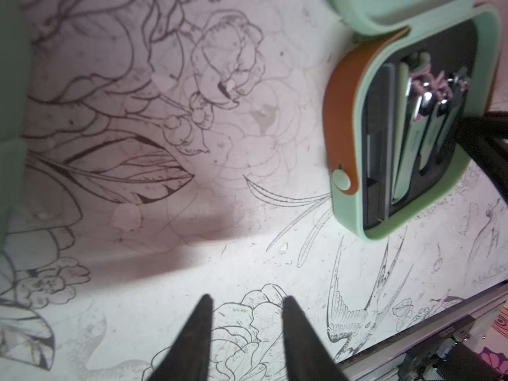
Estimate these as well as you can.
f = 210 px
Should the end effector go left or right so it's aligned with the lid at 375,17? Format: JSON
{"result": "right"}

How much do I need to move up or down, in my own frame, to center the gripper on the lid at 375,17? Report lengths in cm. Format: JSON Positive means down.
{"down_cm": -10.7}

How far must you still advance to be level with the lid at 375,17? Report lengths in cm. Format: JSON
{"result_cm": 4.7}

